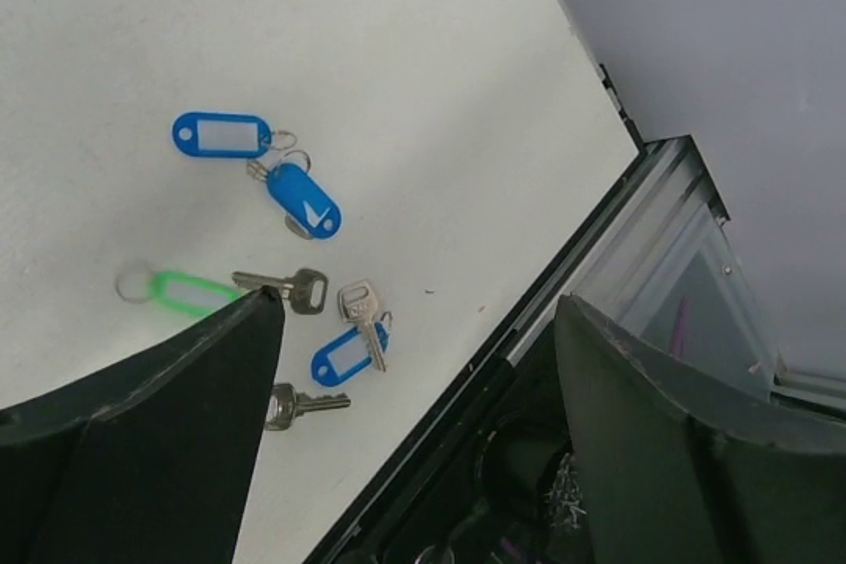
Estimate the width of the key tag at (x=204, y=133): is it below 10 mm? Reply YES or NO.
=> NO
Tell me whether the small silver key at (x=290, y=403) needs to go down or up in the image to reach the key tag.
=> up
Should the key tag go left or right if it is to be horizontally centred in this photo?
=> right
